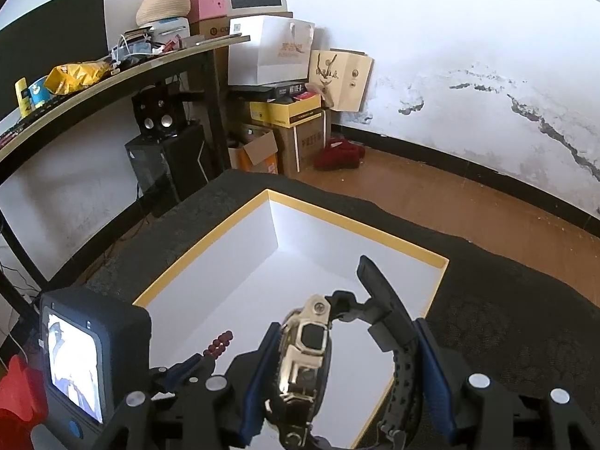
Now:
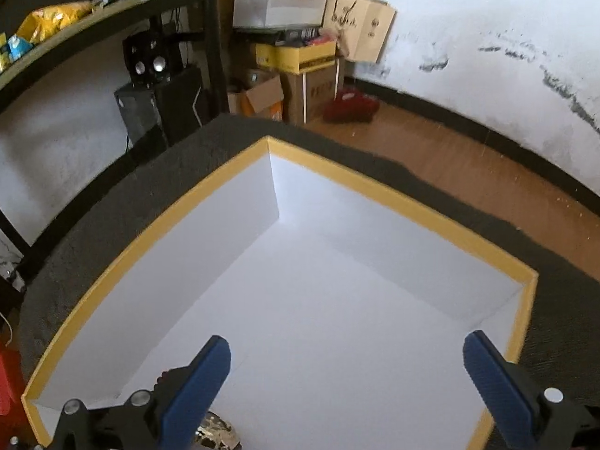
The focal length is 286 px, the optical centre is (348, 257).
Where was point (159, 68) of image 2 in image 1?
[166, 124]
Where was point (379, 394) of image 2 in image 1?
[353, 362]
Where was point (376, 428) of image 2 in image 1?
[352, 386]
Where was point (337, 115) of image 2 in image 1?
[327, 163]
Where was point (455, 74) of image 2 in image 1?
[431, 114]
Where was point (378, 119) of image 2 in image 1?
[364, 163]
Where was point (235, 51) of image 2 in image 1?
[231, 107]
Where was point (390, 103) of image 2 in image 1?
[374, 147]
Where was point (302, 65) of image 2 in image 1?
[292, 119]
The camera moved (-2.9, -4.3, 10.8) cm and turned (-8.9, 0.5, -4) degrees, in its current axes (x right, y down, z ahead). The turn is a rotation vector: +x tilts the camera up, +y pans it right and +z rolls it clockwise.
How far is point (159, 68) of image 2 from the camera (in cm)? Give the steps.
In image 1: (166, 124)
Lens distortion: too large to triangulate
Depth ≈ 61.4 cm
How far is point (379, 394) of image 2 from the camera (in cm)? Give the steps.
In image 1: (353, 362)
Lens distortion: too large to triangulate
Depth ≈ 21.7 cm
